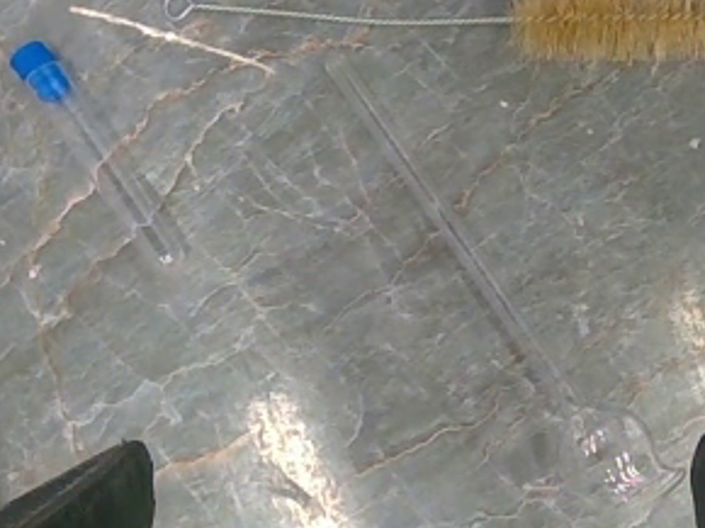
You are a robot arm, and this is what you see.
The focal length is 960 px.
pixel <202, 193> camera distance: 31.8 cm
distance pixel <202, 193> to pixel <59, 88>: 5.6 cm
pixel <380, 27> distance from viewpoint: 31.6 cm
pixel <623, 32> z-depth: 29.3 cm
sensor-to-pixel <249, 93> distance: 31.9 cm
